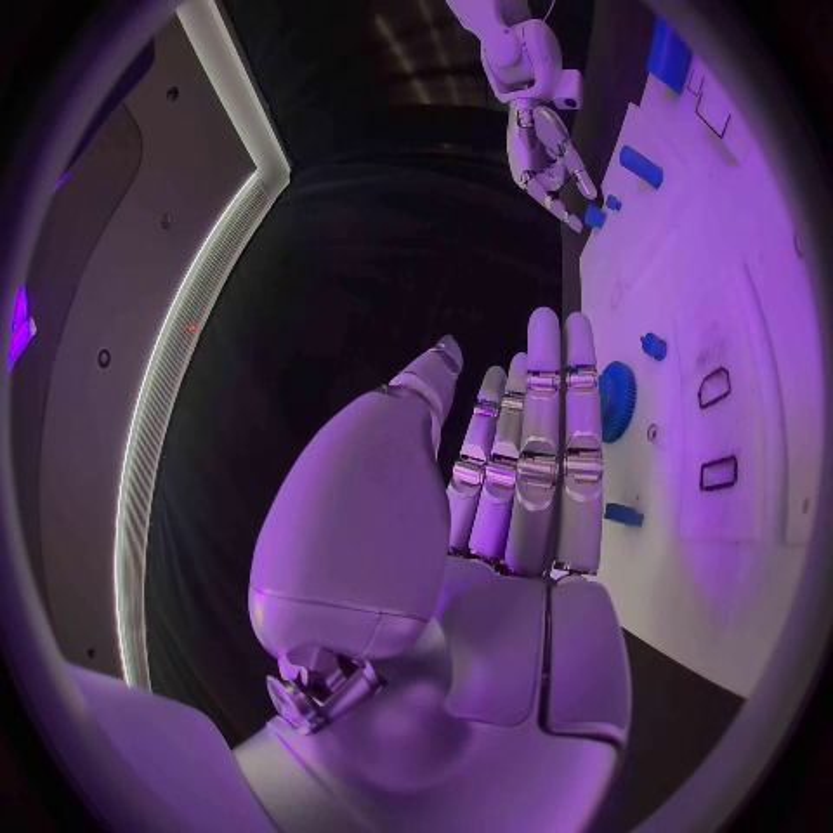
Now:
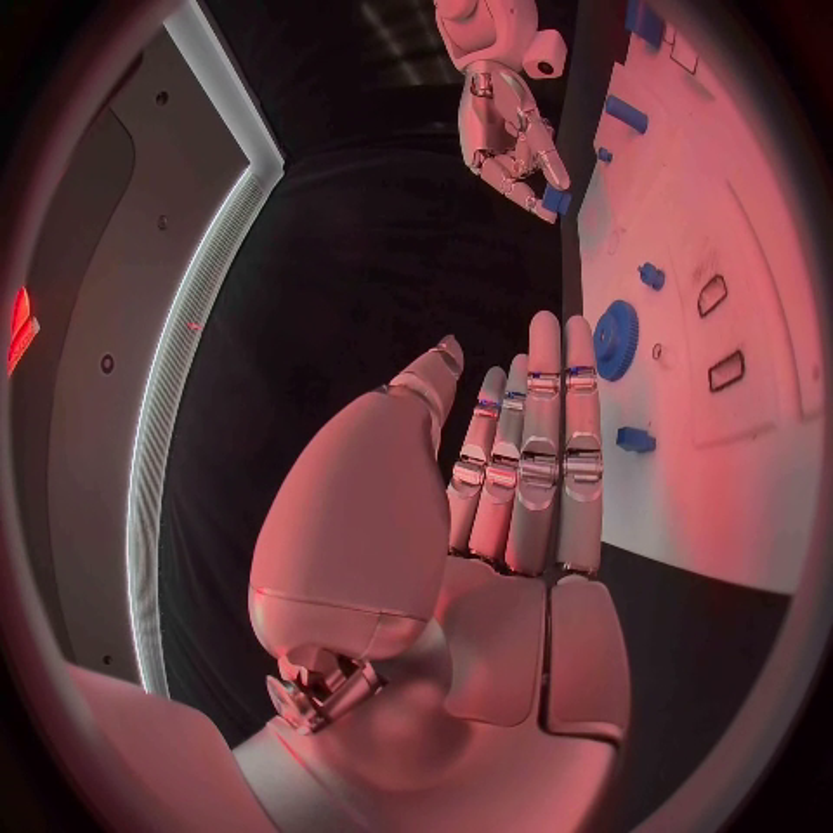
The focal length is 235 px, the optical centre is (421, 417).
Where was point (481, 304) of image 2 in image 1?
[480, 331]
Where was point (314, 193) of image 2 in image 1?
[319, 202]
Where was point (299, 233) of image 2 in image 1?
[301, 242]
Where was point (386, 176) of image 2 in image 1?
[390, 191]
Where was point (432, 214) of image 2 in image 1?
[435, 234]
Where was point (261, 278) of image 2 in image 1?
[261, 284]
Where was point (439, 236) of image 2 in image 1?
[441, 258]
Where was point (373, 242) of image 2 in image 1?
[375, 258]
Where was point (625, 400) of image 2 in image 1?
[616, 465]
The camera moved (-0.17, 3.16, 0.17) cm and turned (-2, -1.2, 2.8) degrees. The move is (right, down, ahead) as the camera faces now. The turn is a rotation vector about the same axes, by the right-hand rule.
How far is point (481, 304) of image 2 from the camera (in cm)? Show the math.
Same point in image 1: (480, 331)
Lens distortion: too large to triangulate
Depth: about 64.0 cm
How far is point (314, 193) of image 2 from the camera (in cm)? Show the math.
Same point in image 1: (319, 202)
Lens distortion: too large to triangulate
Depth: about 90.8 cm
